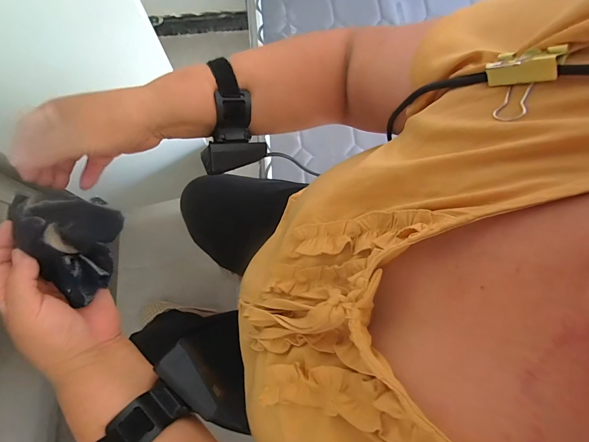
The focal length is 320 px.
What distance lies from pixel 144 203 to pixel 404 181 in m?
1.00

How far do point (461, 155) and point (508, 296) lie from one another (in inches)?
3.10

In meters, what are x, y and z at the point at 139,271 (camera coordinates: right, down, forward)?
(-0.534, 0.174, 1.104)

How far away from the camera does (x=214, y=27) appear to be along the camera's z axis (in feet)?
4.72

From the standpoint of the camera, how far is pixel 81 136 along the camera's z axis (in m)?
0.28

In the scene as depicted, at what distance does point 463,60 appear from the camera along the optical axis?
197 mm

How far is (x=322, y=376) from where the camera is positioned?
0.21 m

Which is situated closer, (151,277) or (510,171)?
(510,171)

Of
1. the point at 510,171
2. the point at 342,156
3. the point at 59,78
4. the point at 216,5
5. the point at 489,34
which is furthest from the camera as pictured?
the point at 216,5

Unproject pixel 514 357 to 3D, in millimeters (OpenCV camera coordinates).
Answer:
(99, 62, 145)

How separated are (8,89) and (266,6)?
625mm

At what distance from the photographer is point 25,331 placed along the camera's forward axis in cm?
25.6

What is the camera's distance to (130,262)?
110.0 cm

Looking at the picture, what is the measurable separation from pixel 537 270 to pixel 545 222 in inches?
0.92

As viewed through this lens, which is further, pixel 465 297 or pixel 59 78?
pixel 59 78

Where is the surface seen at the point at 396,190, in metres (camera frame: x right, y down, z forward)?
(0.069, -0.021, 0.218)

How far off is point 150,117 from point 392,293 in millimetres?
260

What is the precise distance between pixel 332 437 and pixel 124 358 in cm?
20.9

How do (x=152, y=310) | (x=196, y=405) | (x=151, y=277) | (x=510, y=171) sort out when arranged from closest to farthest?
(x=510, y=171) → (x=196, y=405) → (x=152, y=310) → (x=151, y=277)

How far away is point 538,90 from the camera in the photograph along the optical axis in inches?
6.58

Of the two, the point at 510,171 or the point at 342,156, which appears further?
the point at 342,156

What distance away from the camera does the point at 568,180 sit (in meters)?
0.15

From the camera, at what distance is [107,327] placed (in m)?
0.31
